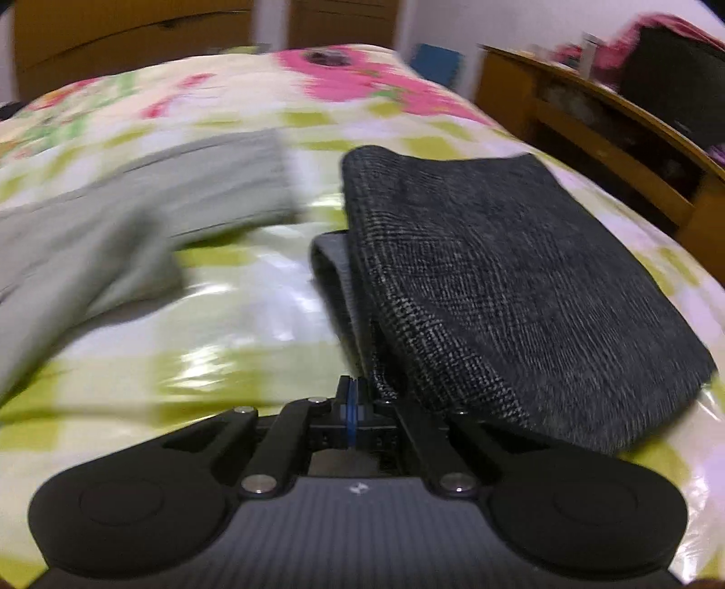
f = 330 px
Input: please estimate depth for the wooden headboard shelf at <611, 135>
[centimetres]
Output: Estimated at 65.5 centimetres.
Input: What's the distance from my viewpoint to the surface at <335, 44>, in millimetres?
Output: I'd estimate 2058 millimetres.
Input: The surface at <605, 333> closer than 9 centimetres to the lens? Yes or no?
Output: no
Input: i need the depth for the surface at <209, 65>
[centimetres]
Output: Roughly 58.5 centimetres from the viewpoint.
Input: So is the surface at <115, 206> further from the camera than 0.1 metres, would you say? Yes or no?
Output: yes
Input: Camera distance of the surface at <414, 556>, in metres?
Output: Approximately 0.038 metres.
